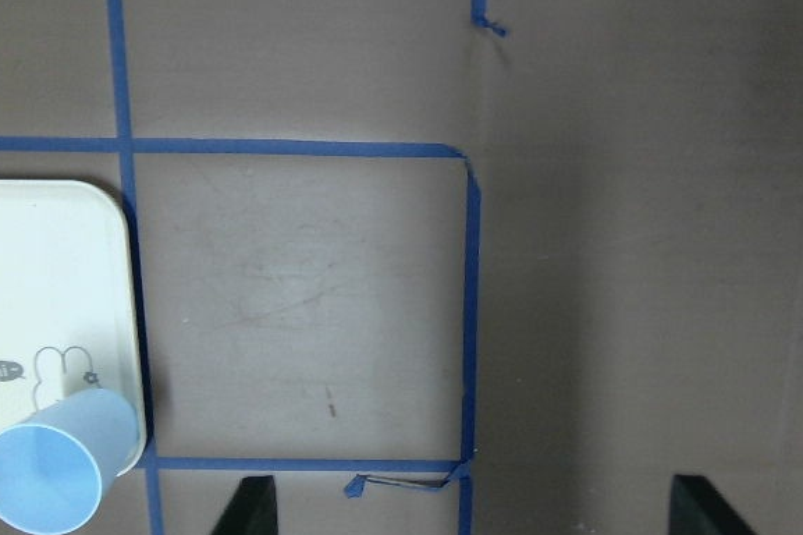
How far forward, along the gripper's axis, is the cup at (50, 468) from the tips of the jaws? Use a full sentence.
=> The remaining forward travel before the fingers are even with the cup at (50, 468) is 0.28 m.
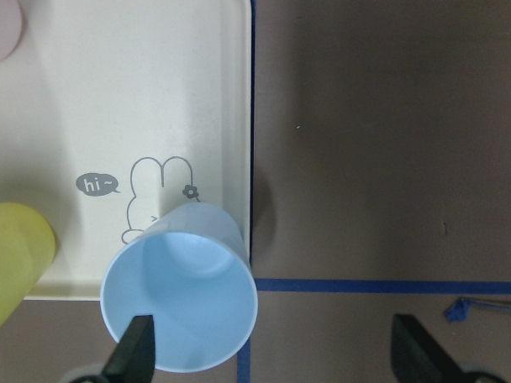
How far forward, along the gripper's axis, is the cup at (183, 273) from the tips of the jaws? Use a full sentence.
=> The remaining forward travel before the fingers are even with the cup at (183, 273) is 0.11 m.
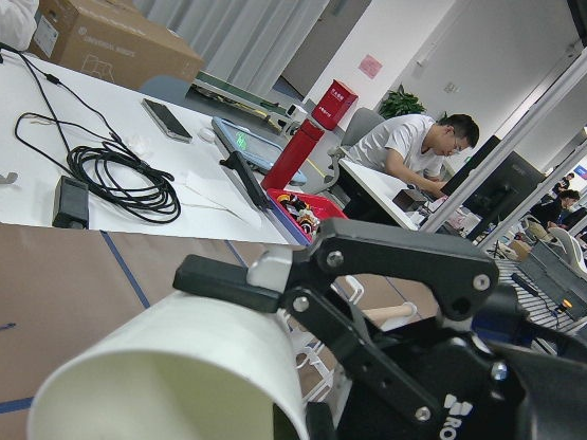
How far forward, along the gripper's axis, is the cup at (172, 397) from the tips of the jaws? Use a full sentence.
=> The remaining forward travel before the fingers are even with the cup at (172, 397) is 0.04 m.
